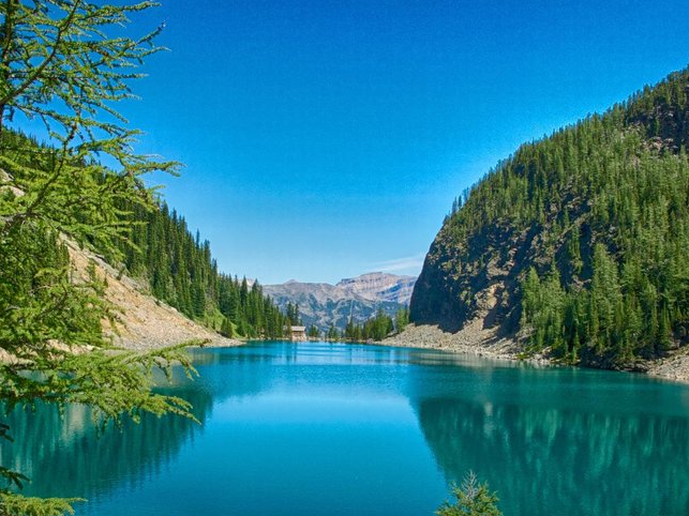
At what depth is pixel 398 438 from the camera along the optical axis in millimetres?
43380

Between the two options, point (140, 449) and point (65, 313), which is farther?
point (140, 449)

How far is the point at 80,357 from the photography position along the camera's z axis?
8.03m

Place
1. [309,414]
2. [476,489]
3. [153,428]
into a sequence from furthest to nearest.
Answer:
[309,414], [153,428], [476,489]

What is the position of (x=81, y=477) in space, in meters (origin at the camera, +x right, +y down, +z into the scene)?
(-12.40, 10.41, 29.97)

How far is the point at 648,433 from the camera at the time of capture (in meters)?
47.9

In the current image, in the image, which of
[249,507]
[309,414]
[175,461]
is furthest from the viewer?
[309,414]

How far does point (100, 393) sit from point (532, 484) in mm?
28809

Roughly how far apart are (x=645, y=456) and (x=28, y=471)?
3469 cm

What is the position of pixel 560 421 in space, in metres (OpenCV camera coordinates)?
(17.23, 13.18, 52.84)

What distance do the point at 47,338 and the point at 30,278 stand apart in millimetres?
777

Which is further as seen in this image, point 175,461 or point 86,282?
point 175,461

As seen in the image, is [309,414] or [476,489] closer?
[476,489]

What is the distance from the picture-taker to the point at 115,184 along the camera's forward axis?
835 cm

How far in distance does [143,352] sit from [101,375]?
117cm

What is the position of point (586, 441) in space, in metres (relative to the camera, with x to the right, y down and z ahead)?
(16.19, 12.43, 44.32)

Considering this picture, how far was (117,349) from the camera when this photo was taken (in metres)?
8.38

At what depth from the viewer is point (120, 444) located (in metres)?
38.4

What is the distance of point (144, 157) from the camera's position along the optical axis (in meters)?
8.43

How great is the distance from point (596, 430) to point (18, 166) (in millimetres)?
48283

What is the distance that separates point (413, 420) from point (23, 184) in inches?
1838

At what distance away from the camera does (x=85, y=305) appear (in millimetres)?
8000

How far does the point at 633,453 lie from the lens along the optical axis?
1605 inches
